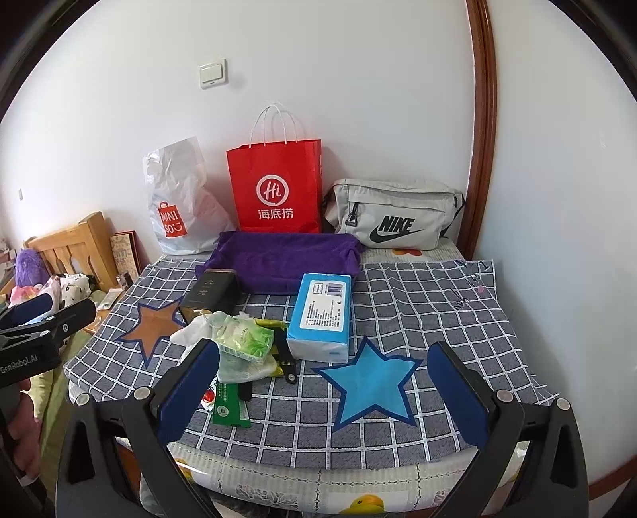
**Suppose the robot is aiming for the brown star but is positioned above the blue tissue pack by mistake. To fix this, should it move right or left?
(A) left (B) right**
(A) left

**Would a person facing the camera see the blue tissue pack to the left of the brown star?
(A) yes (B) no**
(A) yes

